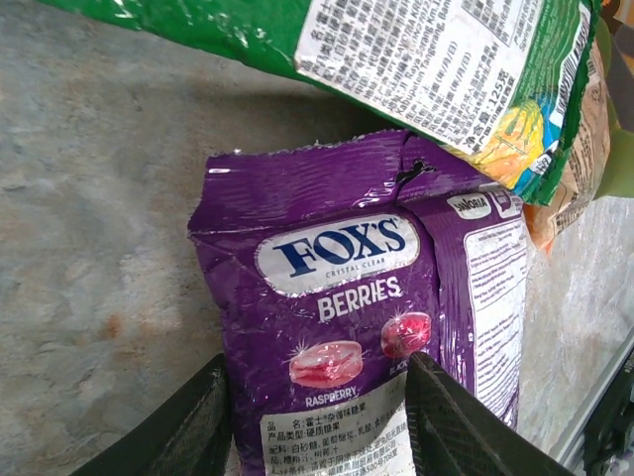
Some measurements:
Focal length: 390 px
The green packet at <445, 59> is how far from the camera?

8.2 centimeters.

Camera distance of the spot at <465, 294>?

10.8 centimeters.

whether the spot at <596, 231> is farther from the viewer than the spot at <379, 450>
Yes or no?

Yes.

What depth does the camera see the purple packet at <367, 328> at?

8.5 centimeters.

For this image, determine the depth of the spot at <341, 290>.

8.3 centimeters.

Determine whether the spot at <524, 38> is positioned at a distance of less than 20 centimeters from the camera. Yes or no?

Yes.

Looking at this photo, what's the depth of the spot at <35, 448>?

7.5 centimeters.

